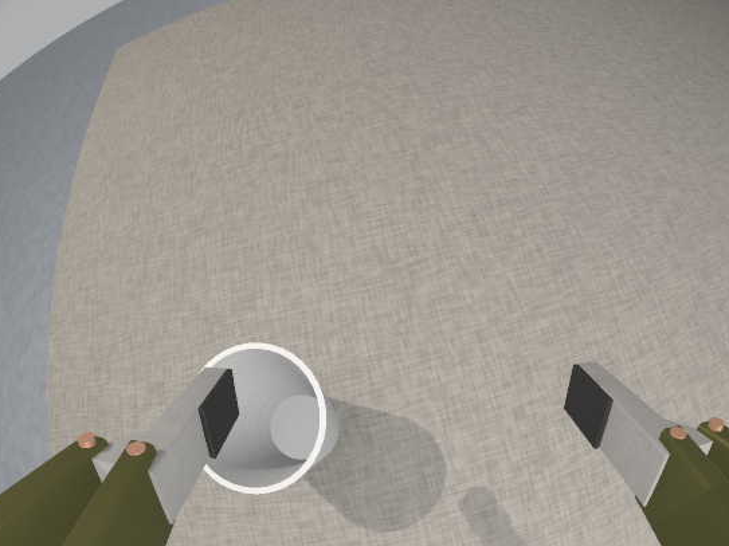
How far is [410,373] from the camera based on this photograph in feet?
0.854

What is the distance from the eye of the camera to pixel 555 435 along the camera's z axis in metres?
0.229

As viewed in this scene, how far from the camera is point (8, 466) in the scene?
3.692ft

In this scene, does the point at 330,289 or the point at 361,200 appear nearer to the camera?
the point at 330,289

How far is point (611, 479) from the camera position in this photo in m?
0.209

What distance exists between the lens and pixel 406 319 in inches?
10.89

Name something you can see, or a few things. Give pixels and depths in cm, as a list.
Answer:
- cup [271, 420]: 25.3 cm

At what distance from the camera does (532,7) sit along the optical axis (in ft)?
1.448

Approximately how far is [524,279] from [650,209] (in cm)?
15.4

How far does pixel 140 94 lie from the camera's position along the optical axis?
450mm

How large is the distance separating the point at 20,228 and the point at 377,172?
2.451 metres

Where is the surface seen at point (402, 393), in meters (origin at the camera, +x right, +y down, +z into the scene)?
(0.025, 0.081, 0.255)

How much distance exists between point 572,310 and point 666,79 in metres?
0.379

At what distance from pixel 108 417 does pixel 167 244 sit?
0.535ft

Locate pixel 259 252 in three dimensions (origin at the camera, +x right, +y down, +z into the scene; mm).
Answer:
(-85, -17, 314)

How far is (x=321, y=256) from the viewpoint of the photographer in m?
0.306
